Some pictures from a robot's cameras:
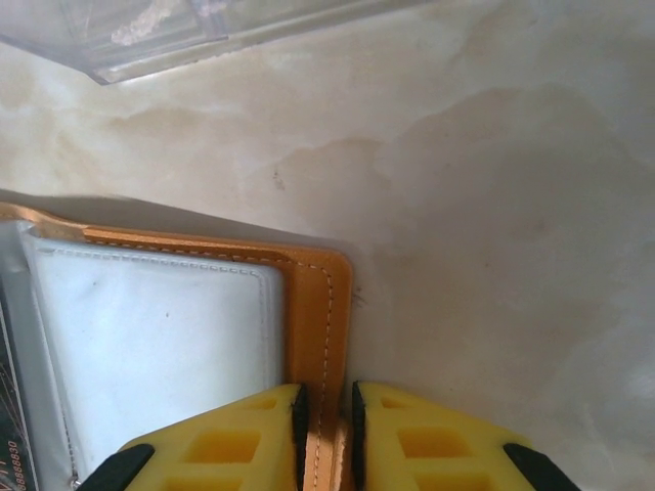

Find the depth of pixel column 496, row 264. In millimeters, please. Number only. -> 76
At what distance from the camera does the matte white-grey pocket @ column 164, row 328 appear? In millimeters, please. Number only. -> 94
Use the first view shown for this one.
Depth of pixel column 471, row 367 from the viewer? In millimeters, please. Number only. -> 84
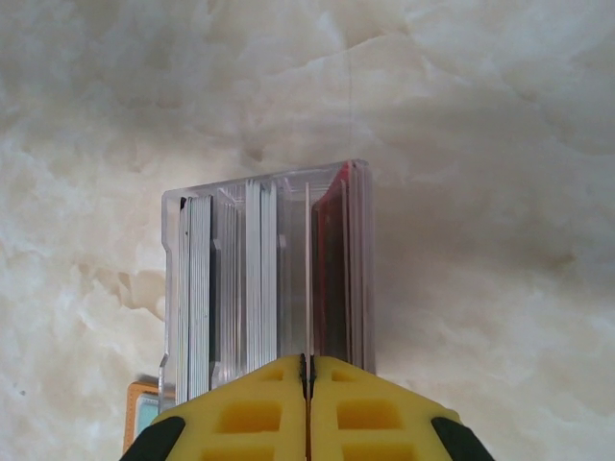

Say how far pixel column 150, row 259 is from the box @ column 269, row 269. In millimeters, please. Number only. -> 135
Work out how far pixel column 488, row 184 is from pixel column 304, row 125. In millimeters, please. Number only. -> 96
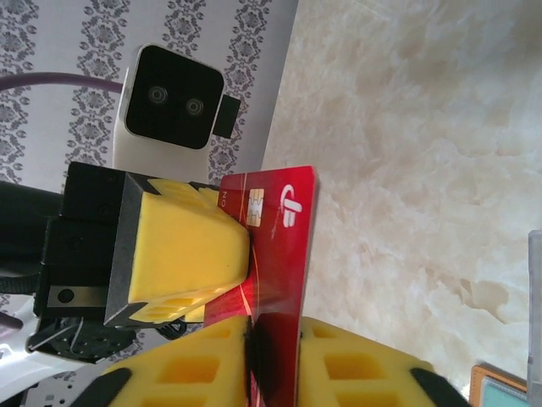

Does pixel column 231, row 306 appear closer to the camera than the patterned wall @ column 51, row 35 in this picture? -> Yes.
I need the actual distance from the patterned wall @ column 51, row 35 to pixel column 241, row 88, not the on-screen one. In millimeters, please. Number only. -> 357
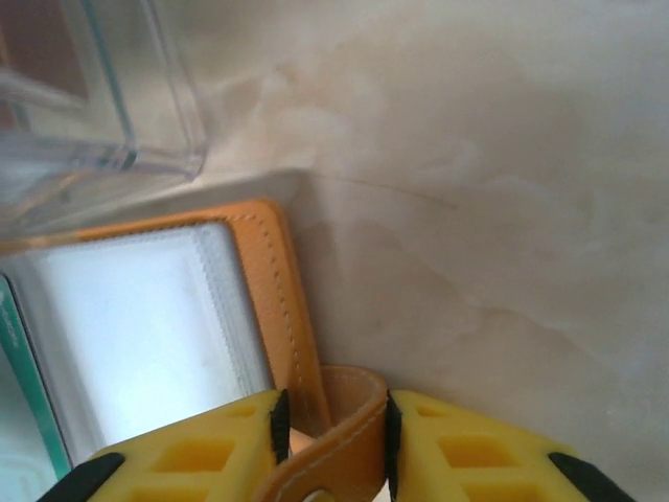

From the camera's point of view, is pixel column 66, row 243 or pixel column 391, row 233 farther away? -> pixel column 66, row 243
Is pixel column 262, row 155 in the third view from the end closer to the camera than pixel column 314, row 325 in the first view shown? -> No.
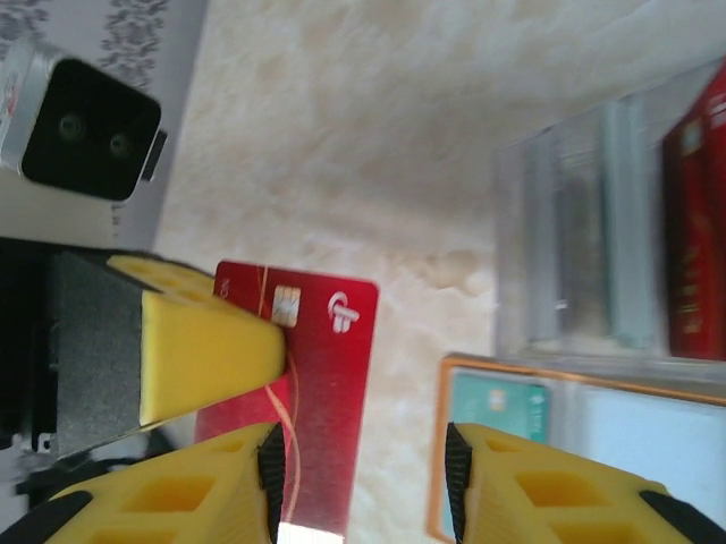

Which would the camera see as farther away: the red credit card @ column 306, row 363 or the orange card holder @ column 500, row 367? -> orange card holder
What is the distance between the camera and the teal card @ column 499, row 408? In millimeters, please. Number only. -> 235
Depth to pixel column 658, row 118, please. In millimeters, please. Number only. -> 157
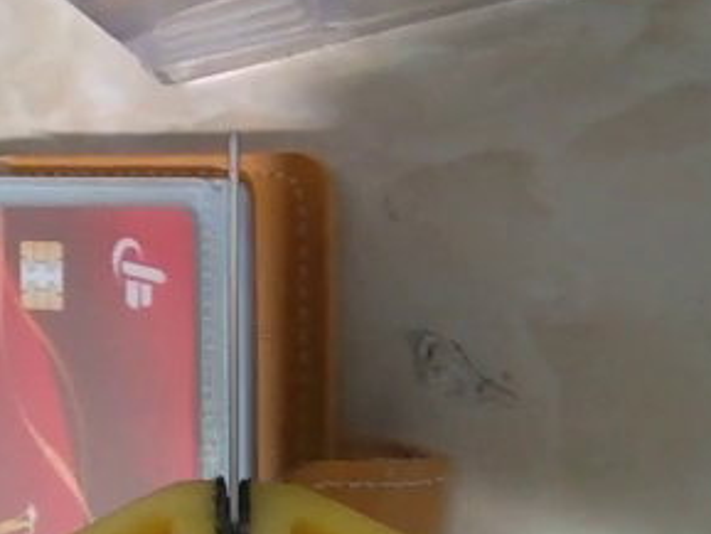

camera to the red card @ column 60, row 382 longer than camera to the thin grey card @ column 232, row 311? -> Yes.
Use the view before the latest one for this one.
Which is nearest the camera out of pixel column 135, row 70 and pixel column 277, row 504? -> pixel column 277, row 504
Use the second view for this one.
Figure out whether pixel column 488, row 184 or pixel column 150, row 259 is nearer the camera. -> pixel column 488, row 184
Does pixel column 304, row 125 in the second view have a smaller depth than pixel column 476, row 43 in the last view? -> No.
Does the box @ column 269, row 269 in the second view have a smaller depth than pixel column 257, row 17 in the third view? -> Yes.
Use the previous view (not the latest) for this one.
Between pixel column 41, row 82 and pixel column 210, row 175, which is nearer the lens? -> pixel column 41, row 82
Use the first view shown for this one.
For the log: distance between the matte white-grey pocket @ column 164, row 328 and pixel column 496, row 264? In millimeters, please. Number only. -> 74
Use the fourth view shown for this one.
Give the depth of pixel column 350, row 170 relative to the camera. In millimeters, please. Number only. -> 84
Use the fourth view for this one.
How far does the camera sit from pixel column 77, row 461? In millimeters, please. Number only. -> 125
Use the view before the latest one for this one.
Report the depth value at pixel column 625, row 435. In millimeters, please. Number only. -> 196
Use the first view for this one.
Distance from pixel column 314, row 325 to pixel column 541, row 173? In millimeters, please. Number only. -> 52
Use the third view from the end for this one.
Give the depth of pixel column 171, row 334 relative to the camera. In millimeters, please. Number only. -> 101
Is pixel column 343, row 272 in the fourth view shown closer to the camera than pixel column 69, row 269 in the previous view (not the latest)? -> Yes.
